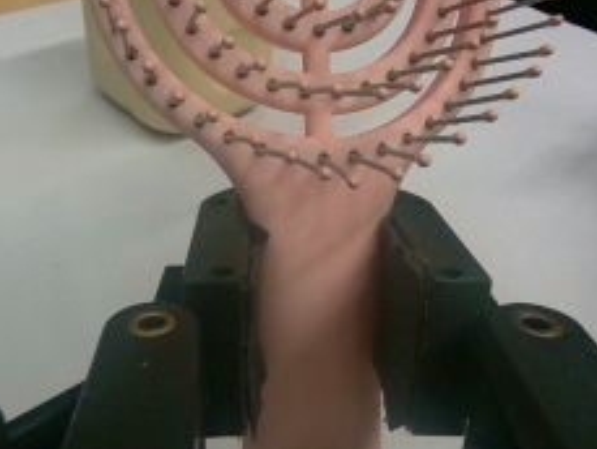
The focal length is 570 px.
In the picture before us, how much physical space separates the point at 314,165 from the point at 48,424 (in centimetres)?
5.1

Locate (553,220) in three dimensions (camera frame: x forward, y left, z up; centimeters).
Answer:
(29.9, -13.0, 0.2)

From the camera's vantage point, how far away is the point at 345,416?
0.089 meters

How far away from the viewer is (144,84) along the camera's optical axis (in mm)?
83

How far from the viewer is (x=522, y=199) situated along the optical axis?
307mm

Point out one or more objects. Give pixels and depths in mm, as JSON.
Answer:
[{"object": "pink plastic vented hairbrush", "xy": [319, 71], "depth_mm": 86}]

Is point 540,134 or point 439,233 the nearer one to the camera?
point 439,233

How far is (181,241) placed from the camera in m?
0.245

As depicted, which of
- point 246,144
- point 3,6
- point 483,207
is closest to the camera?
point 246,144

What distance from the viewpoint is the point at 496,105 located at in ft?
1.237

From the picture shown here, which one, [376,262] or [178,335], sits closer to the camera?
[178,335]

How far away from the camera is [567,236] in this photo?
291 millimetres

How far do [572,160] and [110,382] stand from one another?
33.9 cm

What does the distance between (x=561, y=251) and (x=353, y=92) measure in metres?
0.232

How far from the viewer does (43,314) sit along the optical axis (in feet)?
0.679

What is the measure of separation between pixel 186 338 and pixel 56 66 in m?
0.315

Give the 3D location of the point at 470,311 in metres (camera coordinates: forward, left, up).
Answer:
(0.076, -0.022, -0.011)

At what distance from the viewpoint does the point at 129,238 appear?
0.242 m
